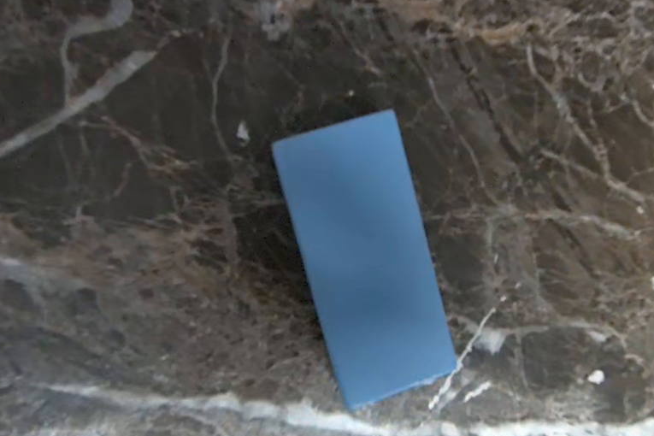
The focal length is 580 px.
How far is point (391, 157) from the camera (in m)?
0.132
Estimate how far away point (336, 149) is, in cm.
12.9
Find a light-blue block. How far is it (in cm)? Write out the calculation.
Pixel: (344, 169)
Endpoints: (331, 126), (404, 389)
Size in the image = √((404 - 331)² + (389 - 126)²) = 273 px
Real size ≈ 6.0 cm
Depth = focal length · real size / size in the image = 580 · 6.0 / 273 = 12.7 cm
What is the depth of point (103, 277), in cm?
13.4
